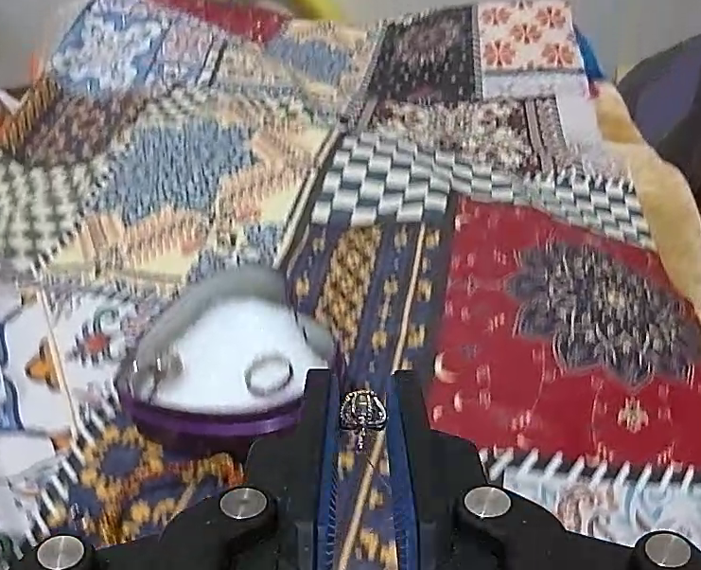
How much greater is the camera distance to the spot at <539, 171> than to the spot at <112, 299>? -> 14.1 centimetres.
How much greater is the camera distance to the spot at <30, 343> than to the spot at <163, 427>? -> 8.1 centimetres.
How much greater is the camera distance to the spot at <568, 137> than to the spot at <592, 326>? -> 30.5 centimetres.
